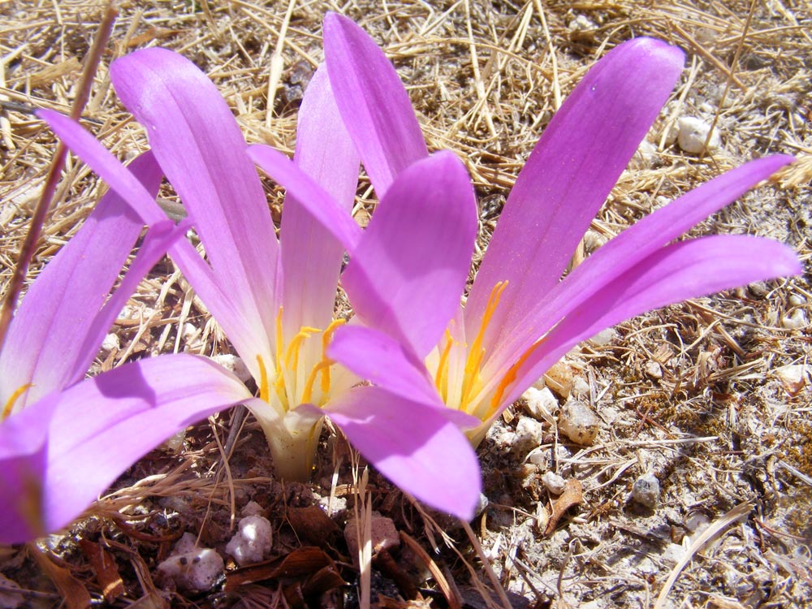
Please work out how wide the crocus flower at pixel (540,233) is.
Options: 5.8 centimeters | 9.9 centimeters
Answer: 5.8 centimeters
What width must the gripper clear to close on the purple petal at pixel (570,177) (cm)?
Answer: 1.1 centimeters.
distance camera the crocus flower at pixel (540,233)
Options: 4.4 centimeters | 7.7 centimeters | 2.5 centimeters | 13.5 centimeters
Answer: 13.5 centimeters
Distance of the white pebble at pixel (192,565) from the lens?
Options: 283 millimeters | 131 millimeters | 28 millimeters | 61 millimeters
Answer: 131 millimeters
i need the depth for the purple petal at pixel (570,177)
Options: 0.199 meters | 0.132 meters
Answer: 0.132 meters
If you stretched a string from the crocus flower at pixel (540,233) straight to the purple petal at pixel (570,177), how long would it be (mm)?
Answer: 8 millimeters.
